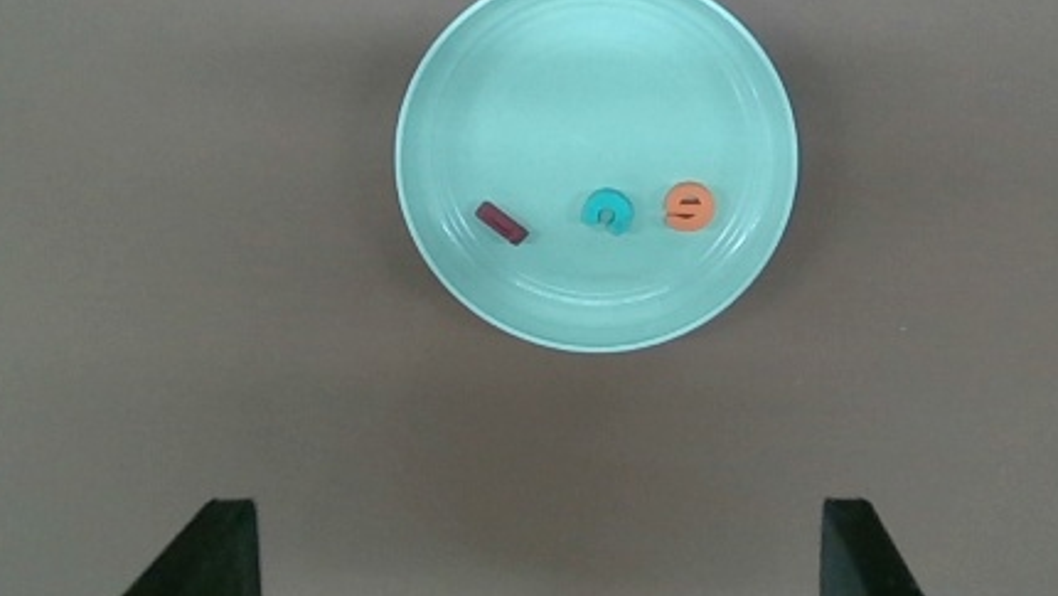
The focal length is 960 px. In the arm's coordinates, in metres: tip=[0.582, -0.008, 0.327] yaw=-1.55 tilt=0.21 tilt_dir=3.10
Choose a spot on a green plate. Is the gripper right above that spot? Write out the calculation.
Green plate: at (586, 80)
Where the gripper would land: (590, 87)
Gap right in the picture: about -0.002 m
Gap up in the picture: about 0.004 m
Picture right, in the arm's axes = (cos(yaw), sin(yaw)) = (cos(-1.55), sin(-1.55)) = (0.021, -1.000)
Picture up, in the arm's axes = (-sin(yaw), cos(yaw)) = (1.000, 0.021)
Move = gap right * picture right + gap up * picture up = -0.002 * (0.021, -1.000) + 0.004 * (1.000, 0.021) = (0.004, 0.002) m
New position = tip + move = (0.582, -0.008) + (0.004, 0.002) = (0.586, -0.006) m
Distance to move = sqrt(0.004^2 + 0.002^2) = 0.004 m
Lined up (within 0.02 m)? 0.004 < 0.02, so yes
